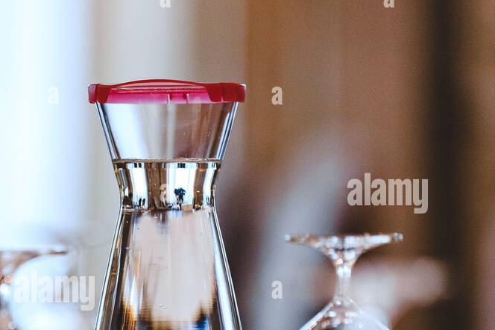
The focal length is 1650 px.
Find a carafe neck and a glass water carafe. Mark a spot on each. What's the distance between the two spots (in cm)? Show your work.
Carafe neck: at (167, 184), depth ≈ 101.8 cm
Glass water carafe: at (167, 304), depth ≈ 101.5 cm
Difference in the image plane ≈ 7.4 cm
Depth difference = 101.8 − 101.5 = 0.3 cm
Distance = √(difference in the image plane² + depth difference²) = √(7.4² + 0.3²) = 7.4 cm
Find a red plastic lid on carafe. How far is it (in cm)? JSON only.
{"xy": [166, 91], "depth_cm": 98.7}
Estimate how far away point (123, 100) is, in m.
0.988
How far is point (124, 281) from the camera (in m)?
1.027
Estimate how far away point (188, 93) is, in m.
0.985
